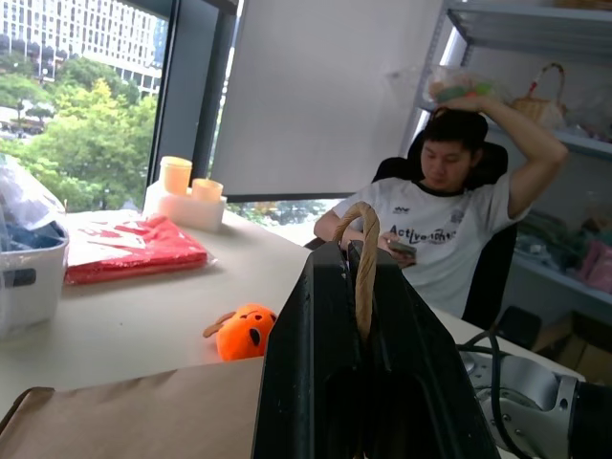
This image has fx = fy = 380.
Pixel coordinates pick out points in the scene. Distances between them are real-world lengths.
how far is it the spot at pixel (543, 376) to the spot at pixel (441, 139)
74.8 cm or so.
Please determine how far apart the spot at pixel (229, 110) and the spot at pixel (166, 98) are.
Roughly 17.4 cm in a straight line.
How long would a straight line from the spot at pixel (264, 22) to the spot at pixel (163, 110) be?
Looks like 36.2 cm.
